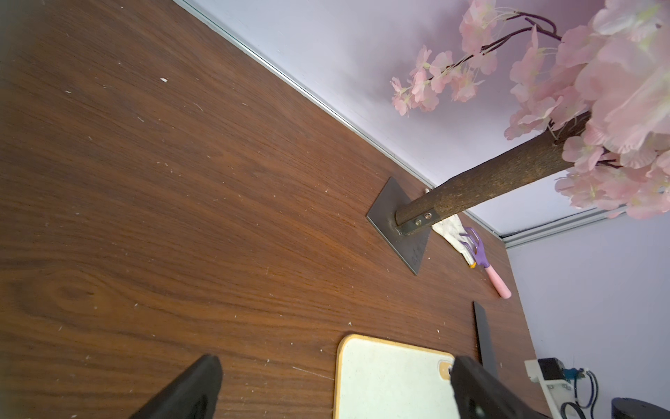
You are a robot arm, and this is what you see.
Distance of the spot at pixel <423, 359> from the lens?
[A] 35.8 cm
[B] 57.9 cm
A
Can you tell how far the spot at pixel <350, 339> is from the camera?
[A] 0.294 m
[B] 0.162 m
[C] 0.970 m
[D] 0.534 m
A
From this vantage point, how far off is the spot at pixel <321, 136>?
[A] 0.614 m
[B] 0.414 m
B
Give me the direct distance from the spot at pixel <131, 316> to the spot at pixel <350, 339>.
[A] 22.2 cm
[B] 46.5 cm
A
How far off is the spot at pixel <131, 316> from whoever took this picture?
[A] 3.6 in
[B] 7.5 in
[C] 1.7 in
B
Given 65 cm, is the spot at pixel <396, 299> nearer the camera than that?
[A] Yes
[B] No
A
